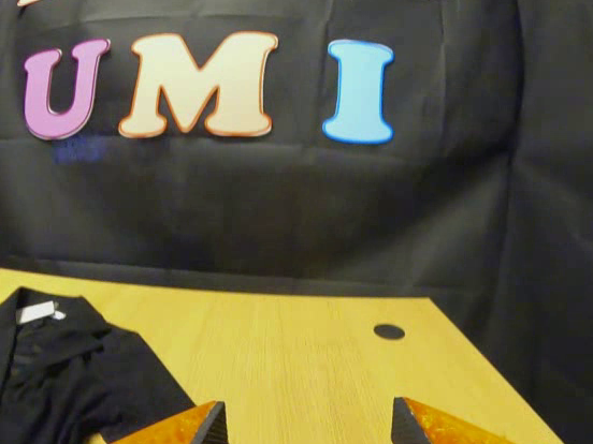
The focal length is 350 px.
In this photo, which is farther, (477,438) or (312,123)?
(312,123)

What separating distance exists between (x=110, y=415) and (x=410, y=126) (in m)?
0.854

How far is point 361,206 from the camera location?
829mm

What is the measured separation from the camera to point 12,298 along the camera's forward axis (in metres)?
0.483

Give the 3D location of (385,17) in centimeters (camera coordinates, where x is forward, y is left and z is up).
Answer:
(74.7, -21.6, 60.5)

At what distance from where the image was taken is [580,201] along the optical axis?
1.965 ft

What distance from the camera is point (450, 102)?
79.0 cm

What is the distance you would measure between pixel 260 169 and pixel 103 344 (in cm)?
53.7

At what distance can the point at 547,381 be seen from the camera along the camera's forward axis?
1.905ft

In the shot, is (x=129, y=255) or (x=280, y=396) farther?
(x=129, y=255)

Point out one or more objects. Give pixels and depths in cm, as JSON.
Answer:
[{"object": "light wooden table", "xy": [309, 360], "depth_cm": 43.5}]

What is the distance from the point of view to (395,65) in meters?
0.767

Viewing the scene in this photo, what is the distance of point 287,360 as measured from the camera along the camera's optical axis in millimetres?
432

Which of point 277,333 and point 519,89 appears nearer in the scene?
point 277,333

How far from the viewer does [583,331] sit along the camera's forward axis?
0.527 meters

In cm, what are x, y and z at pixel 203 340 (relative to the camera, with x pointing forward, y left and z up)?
(47.0, 13.5, -18.9)

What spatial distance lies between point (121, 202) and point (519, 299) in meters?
1.023

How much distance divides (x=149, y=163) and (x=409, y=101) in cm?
63.3
